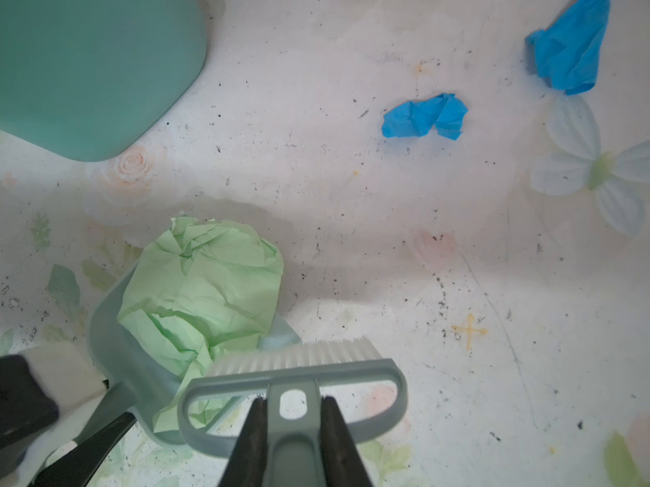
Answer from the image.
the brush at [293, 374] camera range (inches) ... 3.6
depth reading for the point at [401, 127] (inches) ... 9.3
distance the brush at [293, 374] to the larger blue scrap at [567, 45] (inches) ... 12.5
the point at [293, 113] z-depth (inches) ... 9.9
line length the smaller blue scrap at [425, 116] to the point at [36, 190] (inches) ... 14.6
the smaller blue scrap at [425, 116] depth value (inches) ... 9.4
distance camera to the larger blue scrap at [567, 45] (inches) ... 9.8
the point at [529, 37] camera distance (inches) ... 10.1
